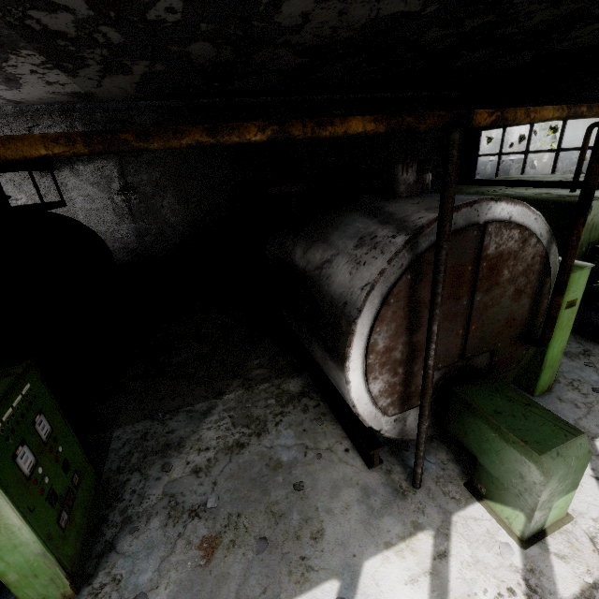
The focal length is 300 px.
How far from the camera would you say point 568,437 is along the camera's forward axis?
326 cm

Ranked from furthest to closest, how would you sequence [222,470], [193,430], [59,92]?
[59,92], [193,430], [222,470]

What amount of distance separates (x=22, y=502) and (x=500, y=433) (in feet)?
16.7

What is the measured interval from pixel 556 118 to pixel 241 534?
5806 millimetres

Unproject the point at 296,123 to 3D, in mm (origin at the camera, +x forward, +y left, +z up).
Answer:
(2053, 22, 1209)

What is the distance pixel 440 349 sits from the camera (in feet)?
13.2

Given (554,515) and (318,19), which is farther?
(318,19)

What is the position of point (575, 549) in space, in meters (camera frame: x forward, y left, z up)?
(3.42, -3.15, -2.86)

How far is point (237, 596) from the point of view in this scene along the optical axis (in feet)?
10.9

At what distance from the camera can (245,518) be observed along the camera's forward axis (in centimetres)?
405

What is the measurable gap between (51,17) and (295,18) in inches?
168

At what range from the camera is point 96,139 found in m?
1.71

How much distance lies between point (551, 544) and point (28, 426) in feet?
19.9

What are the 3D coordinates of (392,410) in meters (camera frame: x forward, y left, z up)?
(4.14, -1.29, -1.53)

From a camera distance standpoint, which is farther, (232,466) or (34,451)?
(232,466)

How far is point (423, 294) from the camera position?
3.55m

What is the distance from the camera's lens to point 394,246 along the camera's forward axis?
131 inches

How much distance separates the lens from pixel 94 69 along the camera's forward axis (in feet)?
24.8

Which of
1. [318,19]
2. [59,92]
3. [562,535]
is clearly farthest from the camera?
[59,92]

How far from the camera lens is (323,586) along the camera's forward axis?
3.33 metres

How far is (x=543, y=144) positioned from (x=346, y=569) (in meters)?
39.6

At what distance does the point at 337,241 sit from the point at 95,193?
11653 millimetres
